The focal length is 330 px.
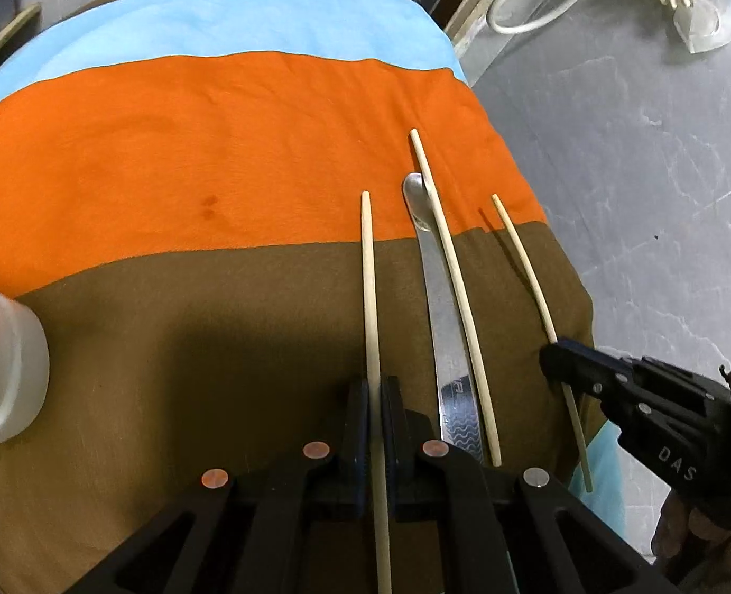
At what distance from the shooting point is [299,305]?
0.13 metres

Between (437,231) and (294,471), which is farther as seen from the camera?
(437,231)

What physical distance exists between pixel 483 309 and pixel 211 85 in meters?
0.20

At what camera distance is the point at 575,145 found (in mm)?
546

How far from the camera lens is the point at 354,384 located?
0.364ft

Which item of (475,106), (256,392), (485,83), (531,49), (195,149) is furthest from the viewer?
(485,83)

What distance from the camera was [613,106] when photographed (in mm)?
426

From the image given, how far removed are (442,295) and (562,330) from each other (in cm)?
9.1

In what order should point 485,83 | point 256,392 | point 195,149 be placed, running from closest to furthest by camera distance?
1. point 256,392
2. point 195,149
3. point 485,83

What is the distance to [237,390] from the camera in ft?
0.35

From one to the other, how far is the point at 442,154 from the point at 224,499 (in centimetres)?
21.3

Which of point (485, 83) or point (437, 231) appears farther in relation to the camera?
point (485, 83)

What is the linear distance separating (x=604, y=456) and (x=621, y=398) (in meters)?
0.10

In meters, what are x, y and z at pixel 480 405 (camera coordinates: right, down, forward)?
(0.052, 0.049, 0.136)

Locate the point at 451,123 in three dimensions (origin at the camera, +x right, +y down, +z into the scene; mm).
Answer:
(63, -129, 211)

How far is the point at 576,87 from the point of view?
0.49m

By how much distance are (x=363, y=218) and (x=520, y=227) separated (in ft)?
0.38

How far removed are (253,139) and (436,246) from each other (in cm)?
10.9

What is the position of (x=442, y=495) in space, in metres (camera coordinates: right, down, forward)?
(0.018, 0.048, 0.066)

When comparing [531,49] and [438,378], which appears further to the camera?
[531,49]

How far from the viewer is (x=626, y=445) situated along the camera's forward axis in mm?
93

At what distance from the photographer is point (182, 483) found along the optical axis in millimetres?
87

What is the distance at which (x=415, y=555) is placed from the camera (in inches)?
3.95
